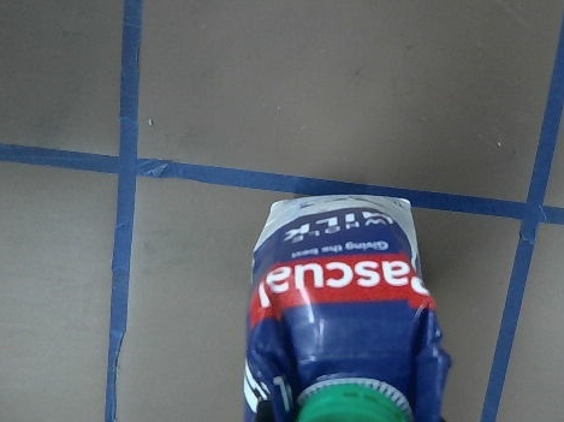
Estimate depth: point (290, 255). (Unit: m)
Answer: 0.167 meters
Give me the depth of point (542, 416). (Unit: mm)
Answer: 346 millimeters
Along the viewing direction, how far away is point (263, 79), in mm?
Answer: 312 millimeters
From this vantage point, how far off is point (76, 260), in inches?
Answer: 13.2 inches
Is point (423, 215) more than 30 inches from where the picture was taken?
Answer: no
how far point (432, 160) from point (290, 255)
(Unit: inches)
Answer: 7.0 inches
